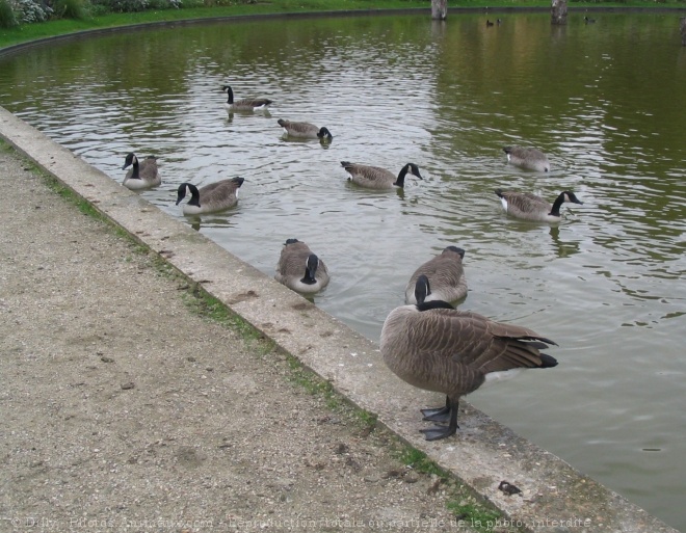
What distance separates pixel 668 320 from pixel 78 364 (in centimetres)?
558

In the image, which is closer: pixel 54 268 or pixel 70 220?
pixel 54 268

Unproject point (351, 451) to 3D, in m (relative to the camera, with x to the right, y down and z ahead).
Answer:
(0.05, 1.13, 4.76)

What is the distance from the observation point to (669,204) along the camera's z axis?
11.5 meters

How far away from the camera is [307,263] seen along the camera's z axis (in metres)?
8.34

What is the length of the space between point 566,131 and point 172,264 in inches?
438

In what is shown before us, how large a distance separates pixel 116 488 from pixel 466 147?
38.2 feet

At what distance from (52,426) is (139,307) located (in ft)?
6.42

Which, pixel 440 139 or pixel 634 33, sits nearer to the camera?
pixel 440 139

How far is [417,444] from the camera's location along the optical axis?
4.75 metres

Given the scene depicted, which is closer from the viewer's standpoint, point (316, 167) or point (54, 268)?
point (54, 268)

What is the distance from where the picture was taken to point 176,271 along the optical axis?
761 cm

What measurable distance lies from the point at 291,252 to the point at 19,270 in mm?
2844

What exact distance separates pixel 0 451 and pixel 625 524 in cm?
364

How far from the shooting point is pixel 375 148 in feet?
50.3

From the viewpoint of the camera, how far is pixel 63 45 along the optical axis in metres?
33.5

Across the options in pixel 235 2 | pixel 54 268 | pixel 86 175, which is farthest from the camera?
pixel 235 2

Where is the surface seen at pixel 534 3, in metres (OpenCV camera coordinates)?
(14.44, -19.80, 58.75)

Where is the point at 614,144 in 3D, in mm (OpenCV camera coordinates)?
(5266, -2356, 15117)

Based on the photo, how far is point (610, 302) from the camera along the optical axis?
26.9ft

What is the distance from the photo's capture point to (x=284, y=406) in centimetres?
525

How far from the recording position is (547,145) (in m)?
15.1

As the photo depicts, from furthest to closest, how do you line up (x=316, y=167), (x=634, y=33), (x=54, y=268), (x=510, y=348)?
(x=634, y=33) → (x=316, y=167) → (x=54, y=268) → (x=510, y=348)
